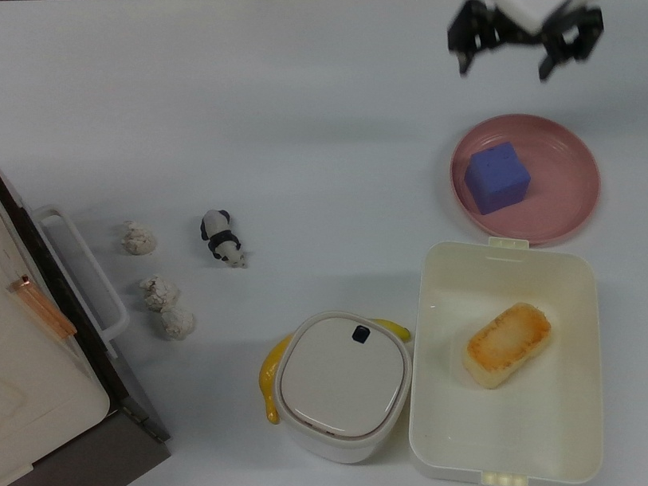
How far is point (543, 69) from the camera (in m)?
0.792
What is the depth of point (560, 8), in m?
0.604
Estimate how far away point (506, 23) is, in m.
0.700
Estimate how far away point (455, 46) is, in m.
0.734
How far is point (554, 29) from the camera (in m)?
0.668
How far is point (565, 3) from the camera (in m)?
0.599
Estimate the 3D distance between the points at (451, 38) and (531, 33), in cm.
8.0
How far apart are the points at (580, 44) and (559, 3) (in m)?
0.159
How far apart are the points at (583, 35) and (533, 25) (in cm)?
15.1
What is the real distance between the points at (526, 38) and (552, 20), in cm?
6.9
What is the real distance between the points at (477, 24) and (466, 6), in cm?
2.0
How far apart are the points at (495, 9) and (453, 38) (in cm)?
5.1
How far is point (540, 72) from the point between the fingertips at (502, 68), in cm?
4.3
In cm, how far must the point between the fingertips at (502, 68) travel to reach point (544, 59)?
4.7
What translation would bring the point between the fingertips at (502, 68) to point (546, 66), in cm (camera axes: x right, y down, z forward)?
4.6, 0.1, -1.3
